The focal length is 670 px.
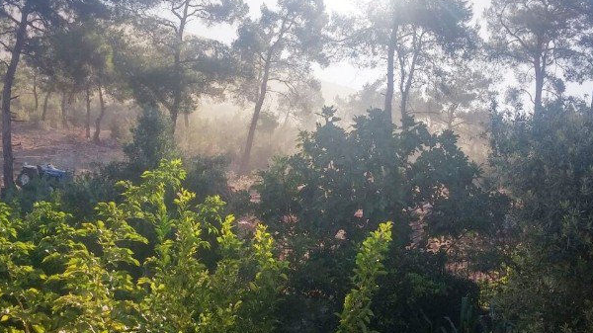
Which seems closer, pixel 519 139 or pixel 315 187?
pixel 519 139

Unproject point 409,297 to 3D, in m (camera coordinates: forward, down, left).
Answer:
(7.84, 1.55, -1.33)

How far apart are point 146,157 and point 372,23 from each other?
1142cm

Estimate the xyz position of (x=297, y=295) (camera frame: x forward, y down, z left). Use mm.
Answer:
(7381, 1439, -16)

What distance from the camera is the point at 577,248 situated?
564cm

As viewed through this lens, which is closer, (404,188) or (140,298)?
(140,298)

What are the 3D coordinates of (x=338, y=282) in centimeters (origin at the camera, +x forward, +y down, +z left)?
(780, 136, -49)

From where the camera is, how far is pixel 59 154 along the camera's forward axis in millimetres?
31627

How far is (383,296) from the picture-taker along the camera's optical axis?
777 cm

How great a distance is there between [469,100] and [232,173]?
1161cm

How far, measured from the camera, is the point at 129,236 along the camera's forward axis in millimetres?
4435

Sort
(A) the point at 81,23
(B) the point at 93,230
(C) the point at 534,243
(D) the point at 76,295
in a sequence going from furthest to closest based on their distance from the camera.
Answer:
(A) the point at 81,23 → (C) the point at 534,243 → (B) the point at 93,230 → (D) the point at 76,295

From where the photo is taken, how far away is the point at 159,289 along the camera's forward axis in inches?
148

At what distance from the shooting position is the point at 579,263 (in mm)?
5568

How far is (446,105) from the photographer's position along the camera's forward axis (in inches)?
1282

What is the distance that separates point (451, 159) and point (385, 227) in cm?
506

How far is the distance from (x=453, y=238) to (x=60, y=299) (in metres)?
6.47

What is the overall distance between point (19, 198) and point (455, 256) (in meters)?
7.57

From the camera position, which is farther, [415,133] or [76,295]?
[415,133]

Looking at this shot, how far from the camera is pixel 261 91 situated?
2908cm

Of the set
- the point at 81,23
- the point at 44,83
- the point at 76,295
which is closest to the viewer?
the point at 76,295

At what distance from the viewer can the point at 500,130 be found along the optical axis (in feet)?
22.8

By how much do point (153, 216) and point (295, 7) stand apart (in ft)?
77.5
